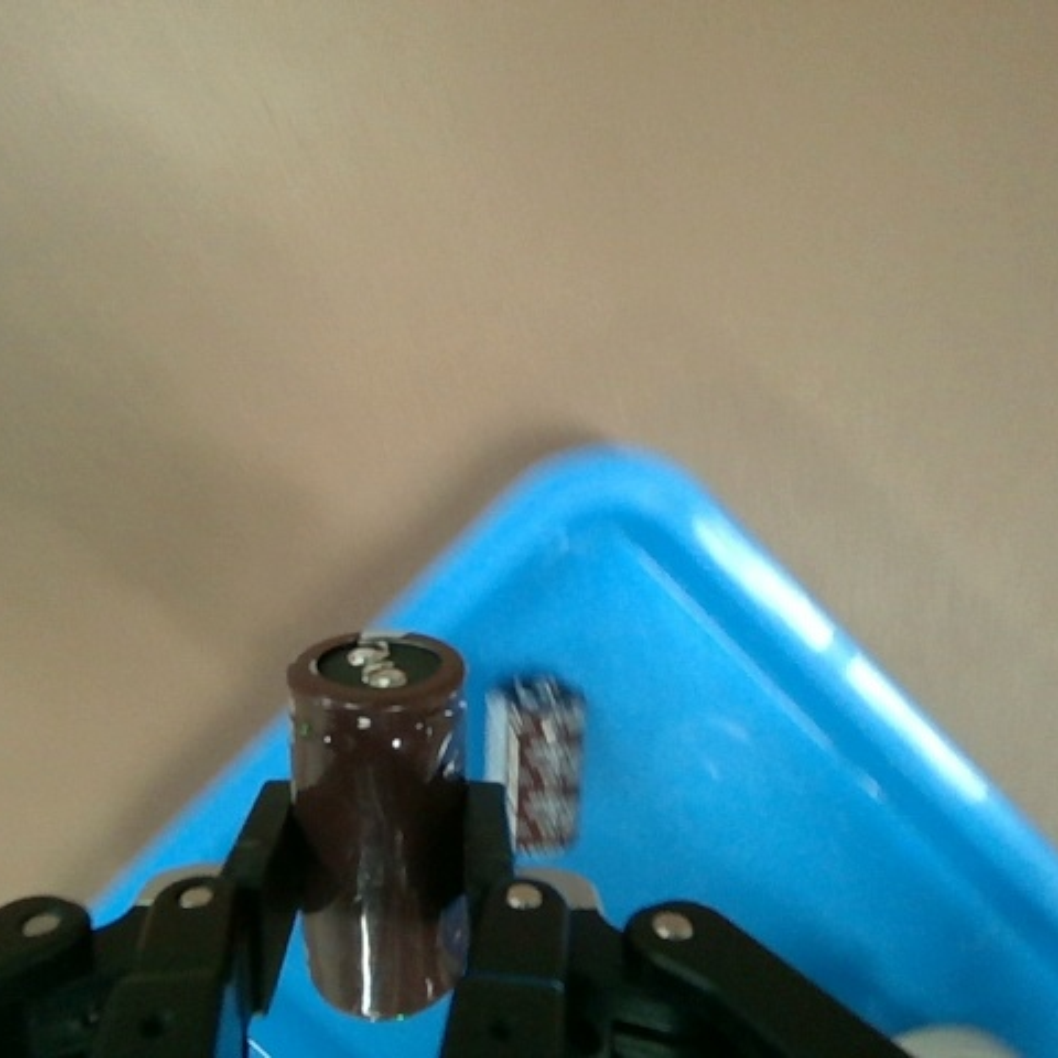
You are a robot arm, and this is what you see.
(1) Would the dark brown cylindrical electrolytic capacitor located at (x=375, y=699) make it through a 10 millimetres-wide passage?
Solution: No
